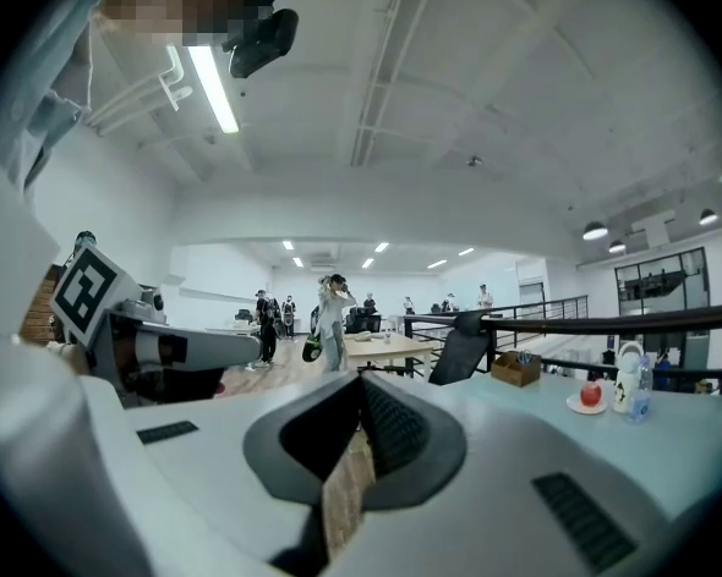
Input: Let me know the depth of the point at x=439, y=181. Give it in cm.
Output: 274.3 centimeters
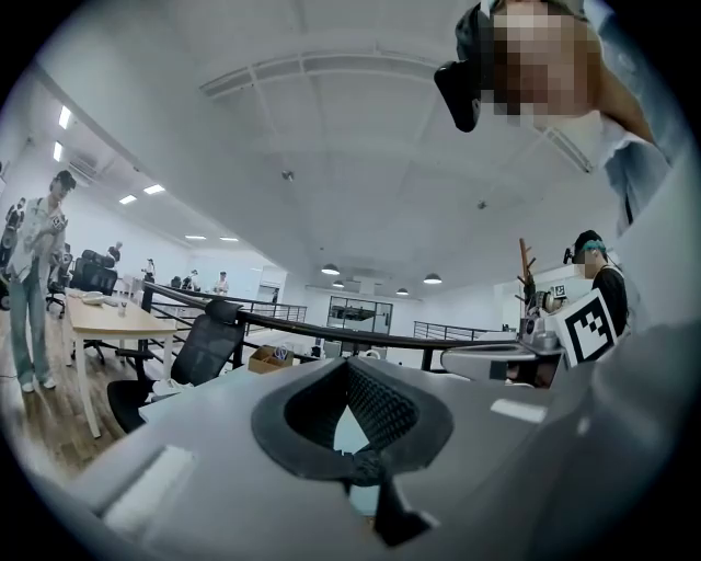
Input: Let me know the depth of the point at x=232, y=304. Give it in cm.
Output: 102.7 centimeters
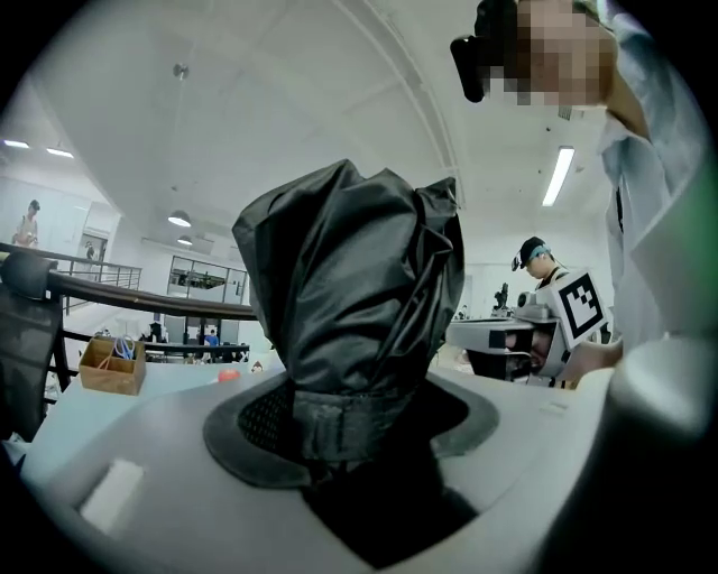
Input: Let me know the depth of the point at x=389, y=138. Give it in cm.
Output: 214.9 centimeters
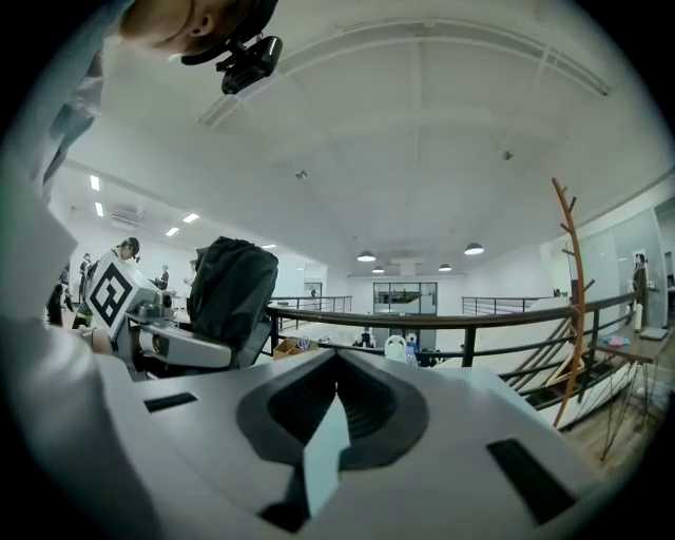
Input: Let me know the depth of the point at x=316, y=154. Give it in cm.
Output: 249.2 centimeters
